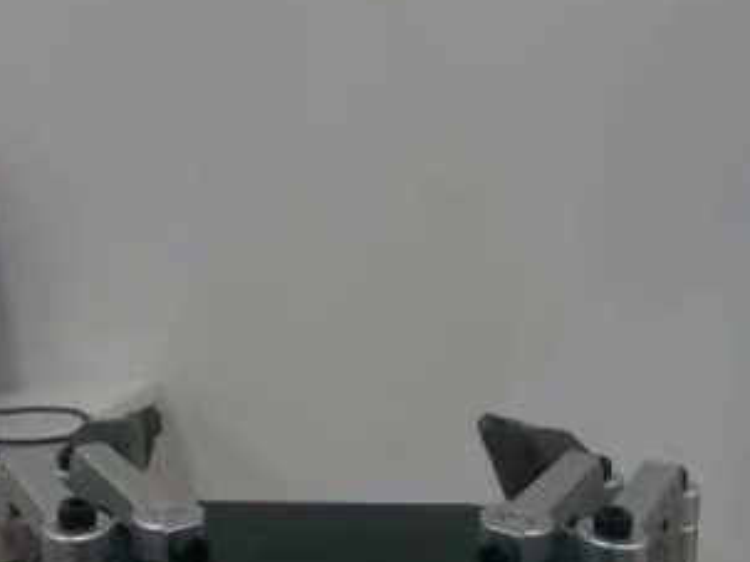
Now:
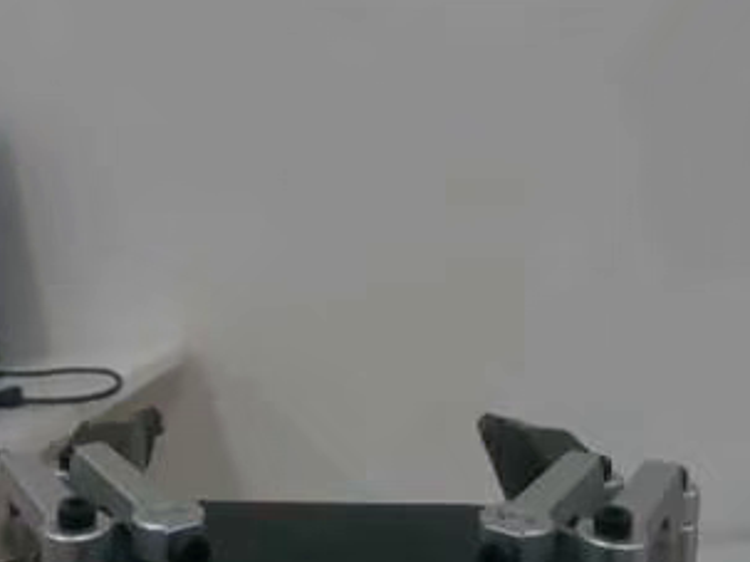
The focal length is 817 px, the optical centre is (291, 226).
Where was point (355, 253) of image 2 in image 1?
[326, 295]
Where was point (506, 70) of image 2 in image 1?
[477, 118]
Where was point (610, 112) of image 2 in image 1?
[578, 162]
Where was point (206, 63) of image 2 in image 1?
[183, 102]
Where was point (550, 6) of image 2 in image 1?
[521, 56]
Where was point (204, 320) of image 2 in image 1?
[175, 358]
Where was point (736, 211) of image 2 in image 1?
[699, 262]
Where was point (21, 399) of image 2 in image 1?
out of view
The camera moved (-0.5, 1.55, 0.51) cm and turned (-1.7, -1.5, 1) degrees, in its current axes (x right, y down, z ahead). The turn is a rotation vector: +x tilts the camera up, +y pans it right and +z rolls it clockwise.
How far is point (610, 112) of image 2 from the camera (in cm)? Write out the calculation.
In image 1: (578, 162)
Lens distortion: small
Corrected for the turn = (578, 162) rotated by (1.7, 1.5, -1) degrees = (602, 132)
Disparity in y = 132 - 112 = 20 px
Pixels from centre = 132 - 226 = -94 px
Depth = (focal length * move down - pixels from centre * move ahead) / disparity = (817 * 1.55 - (-94) * 0.51) / 20 = (1266.35 - (-47.94)) / 20 = 1314.29 / 20 = 65.7 cm
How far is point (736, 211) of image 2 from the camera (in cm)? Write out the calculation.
In image 1: (699, 262)
Lens distortion: small
Corrected for the turn = (699, 262) rotated by (1.7, 1.5, -1) degrees = (726, 231)
Disparity in y = 231 - 211 = 20 px
Pixels from centre = 231 - 226 = 5 px
Depth = (focal length * move down - pixels from centre * move ahead) / disparity = (817 * 1.55 - 5 * 0.51) / 20 = (1266.35 - 2.55) / 20 = 1263.8 / 20 = 63.2 cm
